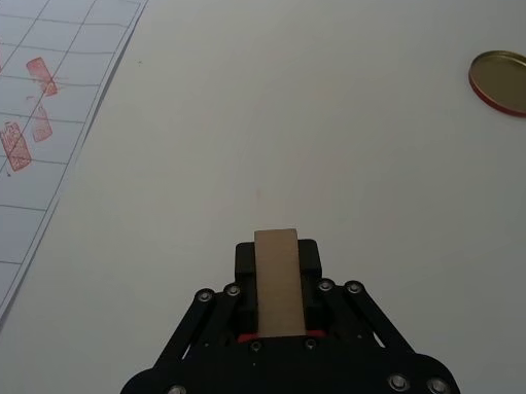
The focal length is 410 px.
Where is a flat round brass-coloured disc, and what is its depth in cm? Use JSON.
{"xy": [515, 84], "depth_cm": 31.0}
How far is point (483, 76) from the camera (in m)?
0.314
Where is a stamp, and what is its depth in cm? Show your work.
Location: (277, 297)
Edges: (257, 283), (301, 282)
Span in pixels = √((301 − 257)² + (283 − 282)²) = 44 px
Real span ≈ 1.7 cm
Depth = focal length × real span / span in pixels = 410 × 1.7 / 44 = 15.8 cm
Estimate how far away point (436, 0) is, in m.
0.361
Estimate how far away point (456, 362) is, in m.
0.209
